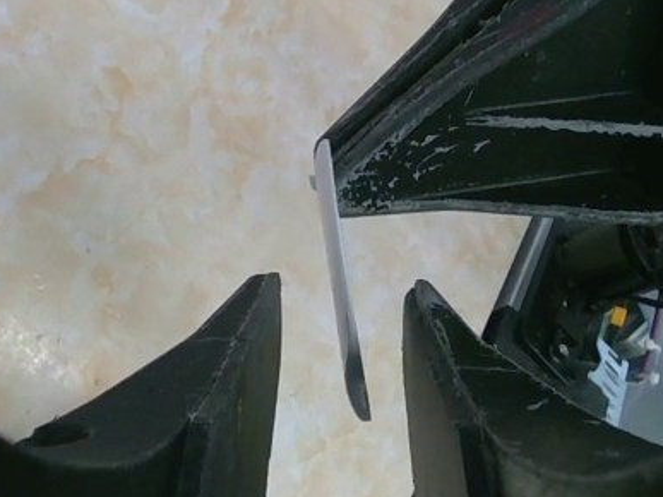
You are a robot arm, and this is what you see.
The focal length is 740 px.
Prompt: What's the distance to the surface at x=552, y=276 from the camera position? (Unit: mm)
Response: 562 millimetres from the camera.

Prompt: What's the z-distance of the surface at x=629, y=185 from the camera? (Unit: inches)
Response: Roughly 6.7 inches from the viewpoint.

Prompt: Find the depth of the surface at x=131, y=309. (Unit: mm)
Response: The camera is 361 millimetres from the surface at x=131, y=309.

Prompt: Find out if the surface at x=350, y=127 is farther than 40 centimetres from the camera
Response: No.

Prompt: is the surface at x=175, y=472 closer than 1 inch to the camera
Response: No.

